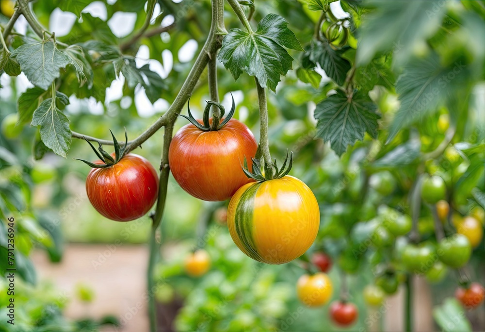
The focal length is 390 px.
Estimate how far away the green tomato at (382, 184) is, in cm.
82.6
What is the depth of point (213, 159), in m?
0.37
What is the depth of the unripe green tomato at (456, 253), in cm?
66.2
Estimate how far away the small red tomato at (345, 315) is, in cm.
95.2
